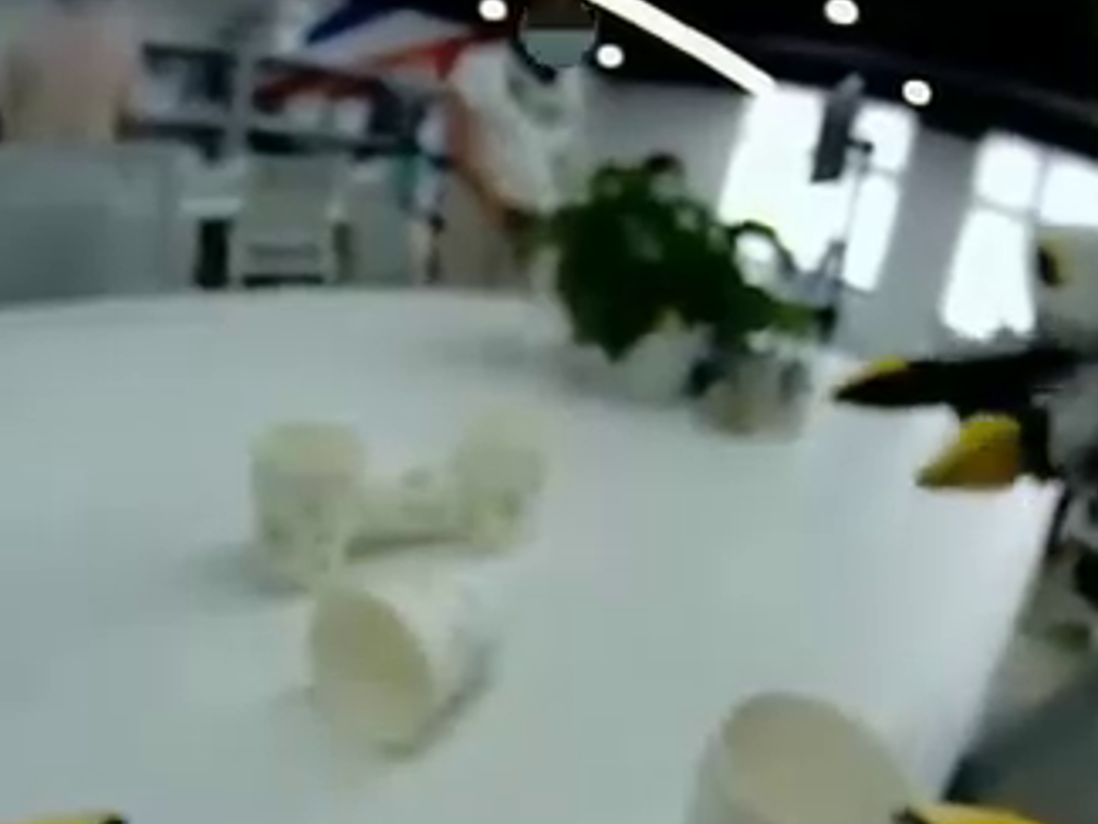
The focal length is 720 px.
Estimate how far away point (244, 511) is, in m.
0.491
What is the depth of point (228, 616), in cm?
38.3
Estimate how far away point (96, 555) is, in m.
0.405
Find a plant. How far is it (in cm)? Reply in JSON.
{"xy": [646, 261], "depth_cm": 81.0}
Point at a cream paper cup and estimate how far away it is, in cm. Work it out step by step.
Pixel: (309, 464)
Edges: (309, 423), (309, 585)
Apparent span = 585 - 423 = 162 px
Physical span: about 9.7 cm
Distance = focal length * physical span / apparent span = 720 * 9.7 / 162 = 43.1 cm
